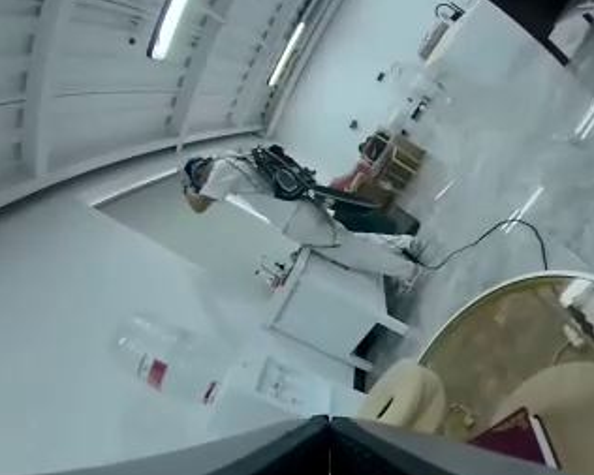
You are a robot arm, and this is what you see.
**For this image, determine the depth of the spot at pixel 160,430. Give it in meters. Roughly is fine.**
1.05

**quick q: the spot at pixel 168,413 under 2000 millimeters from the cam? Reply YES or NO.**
YES

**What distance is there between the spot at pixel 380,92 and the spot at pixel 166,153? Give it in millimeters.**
3696

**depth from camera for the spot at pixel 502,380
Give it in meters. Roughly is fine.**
0.53

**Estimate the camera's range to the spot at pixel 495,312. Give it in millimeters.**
506

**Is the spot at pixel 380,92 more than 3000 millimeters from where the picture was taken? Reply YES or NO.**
YES

